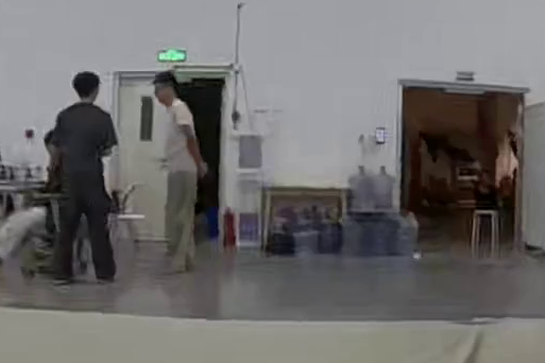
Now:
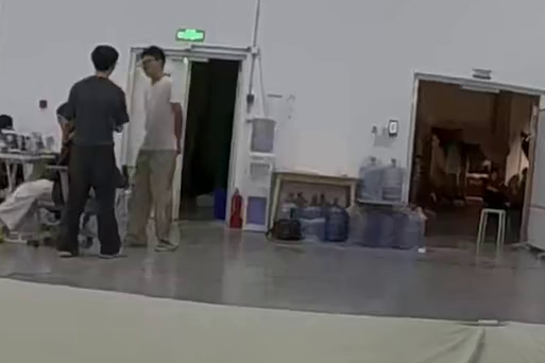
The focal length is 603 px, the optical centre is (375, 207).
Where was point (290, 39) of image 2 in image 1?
[272, 54]
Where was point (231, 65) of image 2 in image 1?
[214, 83]
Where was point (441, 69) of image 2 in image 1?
[424, 74]
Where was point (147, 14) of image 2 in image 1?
[127, 37]
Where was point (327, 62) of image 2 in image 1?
[310, 74]
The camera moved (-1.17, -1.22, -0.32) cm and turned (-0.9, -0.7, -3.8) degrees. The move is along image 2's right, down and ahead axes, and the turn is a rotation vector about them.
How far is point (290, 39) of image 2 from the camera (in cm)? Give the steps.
Match in image 1: (272, 54)
Lens distortion: small
Corrected for the turn = (272, 54) rotated by (0.9, 0.7, 3.8) degrees = (290, 38)
Disparity in y = 38 - 39 = -1 px, too small to triangulate
Depth ~ 700.9 cm
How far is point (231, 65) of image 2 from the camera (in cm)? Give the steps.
Match in image 1: (214, 83)
Lens distortion: small
Corrected for the turn = (214, 83) rotated by (0.9, 0.7, 3.8) degrees = (230, 63)
Disparity in y = 63 - 65 = -2 px, too small to triangulate
Depth ~ 713.4 cm
